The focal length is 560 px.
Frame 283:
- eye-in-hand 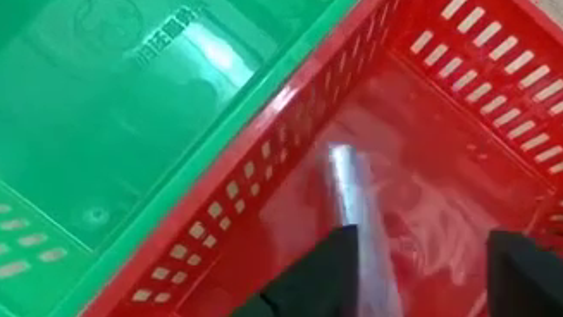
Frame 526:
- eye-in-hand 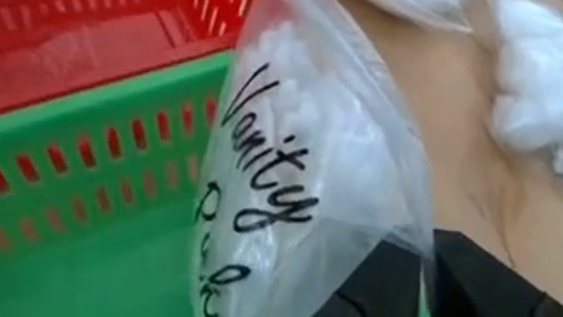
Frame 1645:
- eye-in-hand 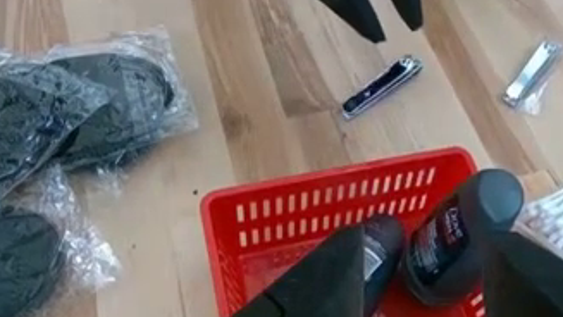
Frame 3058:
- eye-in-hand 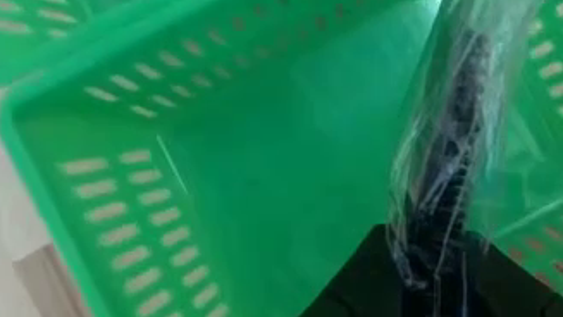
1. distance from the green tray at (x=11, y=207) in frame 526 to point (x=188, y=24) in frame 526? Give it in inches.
4.0 inches
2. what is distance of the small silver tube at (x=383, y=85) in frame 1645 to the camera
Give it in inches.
15.8 inches
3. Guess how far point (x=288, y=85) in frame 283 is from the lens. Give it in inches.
5.7 inches
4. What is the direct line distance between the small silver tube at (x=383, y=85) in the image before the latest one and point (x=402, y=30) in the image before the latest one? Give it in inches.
2.9 inches
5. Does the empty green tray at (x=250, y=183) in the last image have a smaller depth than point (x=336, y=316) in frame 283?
nope
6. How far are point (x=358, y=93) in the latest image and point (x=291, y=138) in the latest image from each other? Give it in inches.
1.1 inches
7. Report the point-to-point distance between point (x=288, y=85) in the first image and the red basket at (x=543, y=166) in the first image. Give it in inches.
4.4 inches
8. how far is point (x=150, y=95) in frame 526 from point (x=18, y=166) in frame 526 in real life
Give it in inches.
1.4 inches
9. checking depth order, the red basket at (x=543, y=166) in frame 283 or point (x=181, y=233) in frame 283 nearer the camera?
point (x=181, y=233) in frame 283
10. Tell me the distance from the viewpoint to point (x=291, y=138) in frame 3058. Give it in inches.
7.6 inches
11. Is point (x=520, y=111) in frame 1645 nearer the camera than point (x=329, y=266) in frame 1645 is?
nope
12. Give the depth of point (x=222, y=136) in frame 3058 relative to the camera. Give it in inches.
7.7 inches
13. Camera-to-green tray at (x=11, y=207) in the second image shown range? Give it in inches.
6.4 inches
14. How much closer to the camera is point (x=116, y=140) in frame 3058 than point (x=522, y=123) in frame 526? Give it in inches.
1.4 inches
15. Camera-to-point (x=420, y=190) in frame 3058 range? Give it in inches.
3.2 inches
